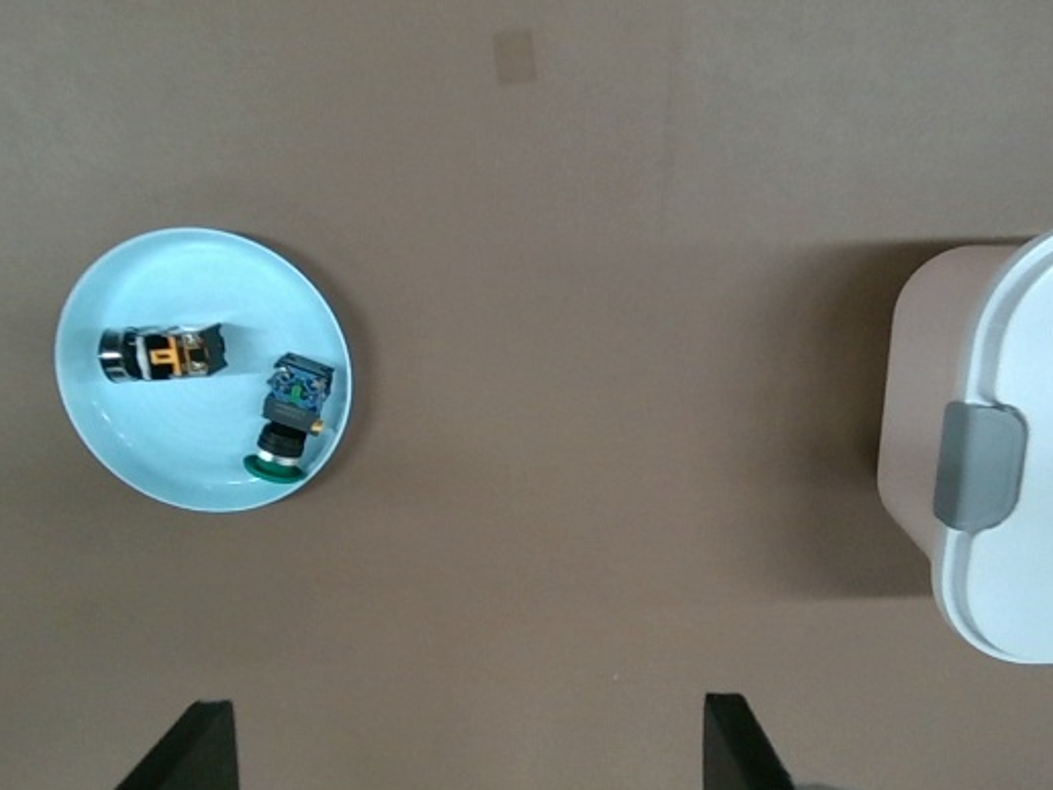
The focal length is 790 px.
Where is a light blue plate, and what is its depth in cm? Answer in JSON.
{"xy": [176, 439], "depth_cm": 52.8}
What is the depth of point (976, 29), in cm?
47.3
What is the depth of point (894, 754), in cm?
61.8
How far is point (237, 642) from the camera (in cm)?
57.4
